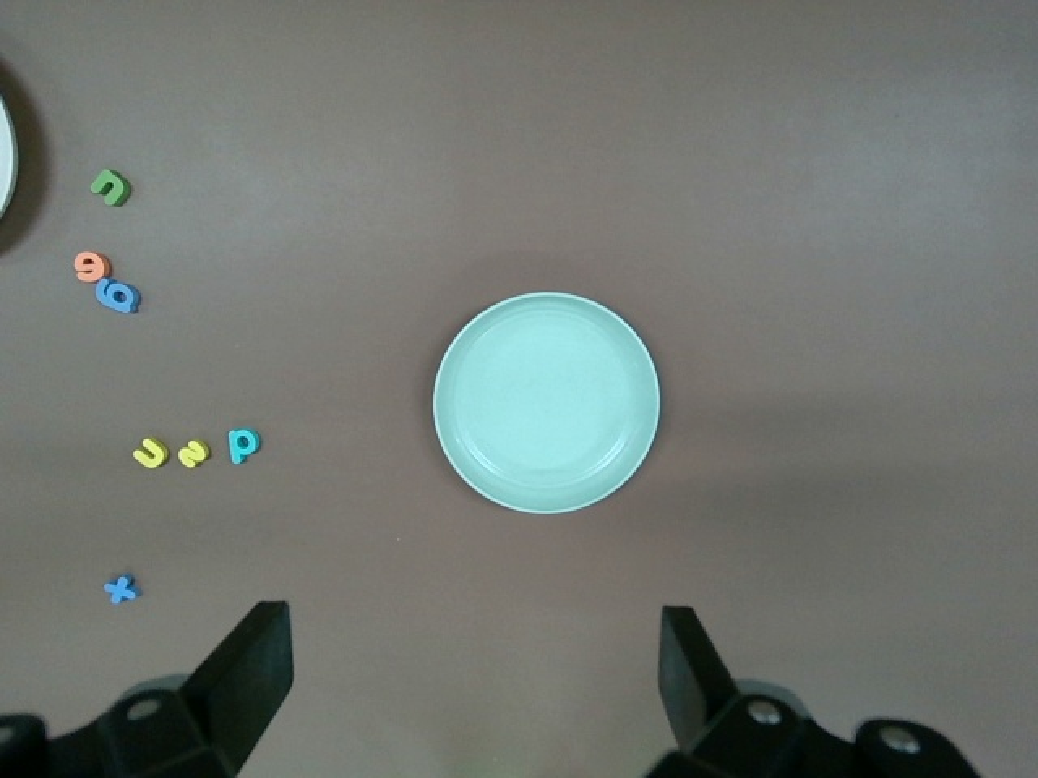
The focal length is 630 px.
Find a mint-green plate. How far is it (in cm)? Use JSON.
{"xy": [545, 397], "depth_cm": 56.9}
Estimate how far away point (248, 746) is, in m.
0.125
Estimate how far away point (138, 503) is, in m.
0.589
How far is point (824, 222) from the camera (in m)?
0.547
